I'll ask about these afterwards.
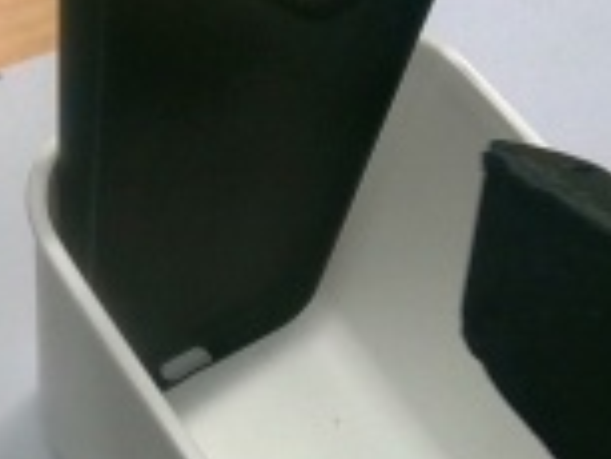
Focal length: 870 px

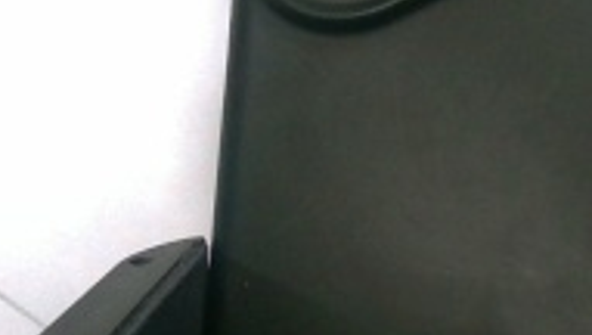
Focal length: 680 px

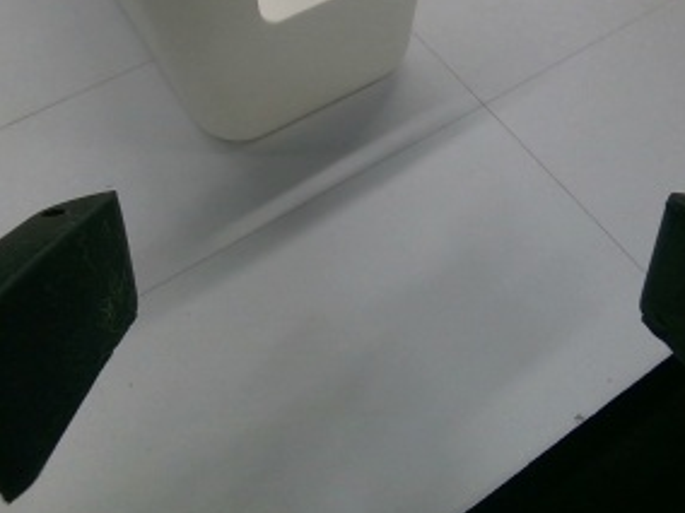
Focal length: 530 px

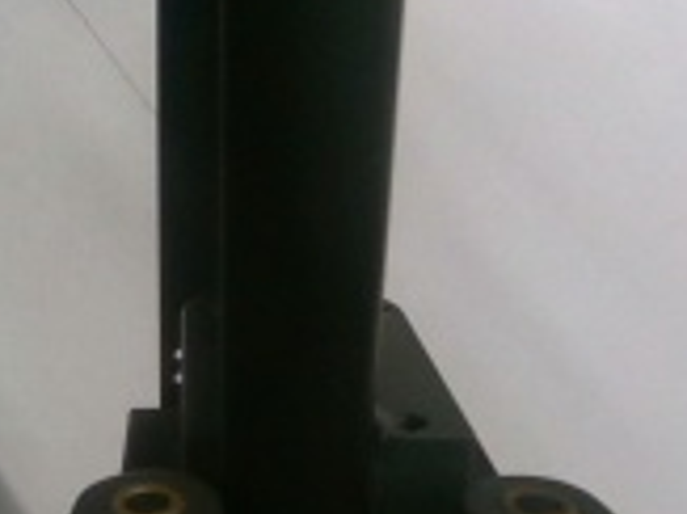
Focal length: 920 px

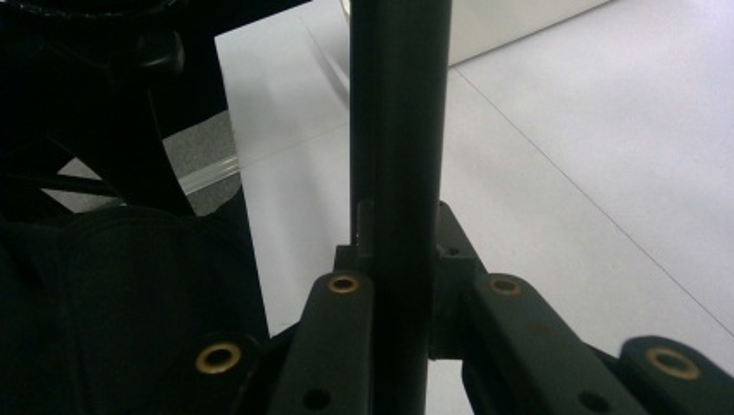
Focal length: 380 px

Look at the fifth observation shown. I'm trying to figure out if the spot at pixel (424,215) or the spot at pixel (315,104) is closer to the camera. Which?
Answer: the spot at pixel (424,215)
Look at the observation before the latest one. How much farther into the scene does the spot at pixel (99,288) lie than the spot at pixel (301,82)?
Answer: About 15.1 cm.
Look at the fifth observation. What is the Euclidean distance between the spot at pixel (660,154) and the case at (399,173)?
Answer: Roughly 23.5 cm in a straight line.
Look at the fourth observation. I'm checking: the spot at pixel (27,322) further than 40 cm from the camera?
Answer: Nope
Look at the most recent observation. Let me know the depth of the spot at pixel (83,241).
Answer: 23.6 cm from the camera.
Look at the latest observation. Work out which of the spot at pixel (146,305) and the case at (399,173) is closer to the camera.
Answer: It looks like the case at (399,173) is nearer.
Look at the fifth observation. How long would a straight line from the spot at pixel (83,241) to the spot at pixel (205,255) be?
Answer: The distance is about 7.2 cm.
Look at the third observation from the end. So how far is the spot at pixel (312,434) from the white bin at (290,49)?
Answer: About 11.6 cm.
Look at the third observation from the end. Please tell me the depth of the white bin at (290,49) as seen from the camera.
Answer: Maybe 16.1 cm.
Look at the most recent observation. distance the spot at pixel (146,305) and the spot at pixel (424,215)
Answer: roughly 20.8 cm
